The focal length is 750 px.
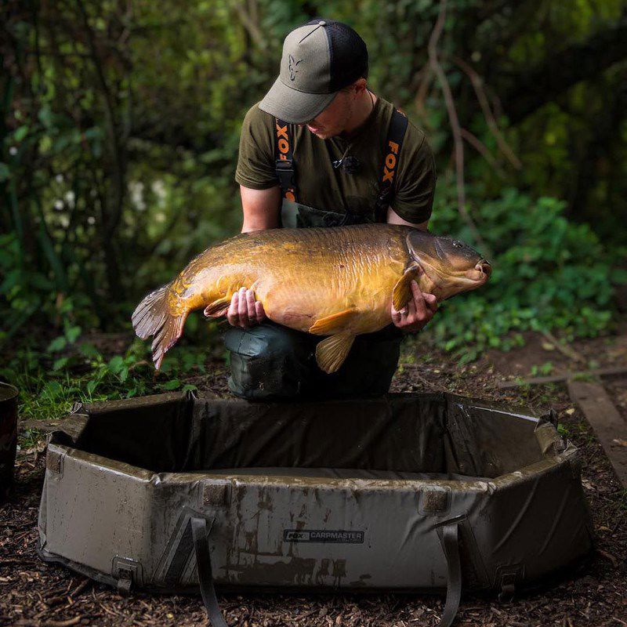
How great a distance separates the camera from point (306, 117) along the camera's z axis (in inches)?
95.9

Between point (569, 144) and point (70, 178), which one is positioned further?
point (569, 144)

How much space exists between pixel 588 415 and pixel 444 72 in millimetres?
3294

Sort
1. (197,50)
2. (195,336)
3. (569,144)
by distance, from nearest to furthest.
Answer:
(195,336)
(197,50)
(569,144)

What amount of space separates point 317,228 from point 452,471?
3.51 ft

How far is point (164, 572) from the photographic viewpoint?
204cm

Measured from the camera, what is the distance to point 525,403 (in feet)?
11.6

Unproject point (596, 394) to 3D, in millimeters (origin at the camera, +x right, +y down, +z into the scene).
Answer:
(1418, 407, 3740)

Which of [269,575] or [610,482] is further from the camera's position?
[610,482]

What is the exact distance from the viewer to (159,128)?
6098mm

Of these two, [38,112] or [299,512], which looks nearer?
[299,512]

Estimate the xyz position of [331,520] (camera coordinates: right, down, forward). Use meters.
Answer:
(0.05, 0.56, 2.04)

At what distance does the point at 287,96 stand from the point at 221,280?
64 centimetres

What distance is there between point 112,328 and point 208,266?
223cm

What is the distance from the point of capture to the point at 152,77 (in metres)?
5.63

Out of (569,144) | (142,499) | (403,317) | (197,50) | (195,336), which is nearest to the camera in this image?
(142,499)

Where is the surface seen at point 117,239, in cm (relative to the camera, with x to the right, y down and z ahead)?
(-139, -52, 526)

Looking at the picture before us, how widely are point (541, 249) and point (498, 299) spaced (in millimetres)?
469

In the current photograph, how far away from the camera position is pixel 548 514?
213 cm

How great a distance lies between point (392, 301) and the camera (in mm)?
2467

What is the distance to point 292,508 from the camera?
79.8 inches

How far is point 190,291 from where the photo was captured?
8.21 feet

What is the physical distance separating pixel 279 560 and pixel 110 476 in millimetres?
518
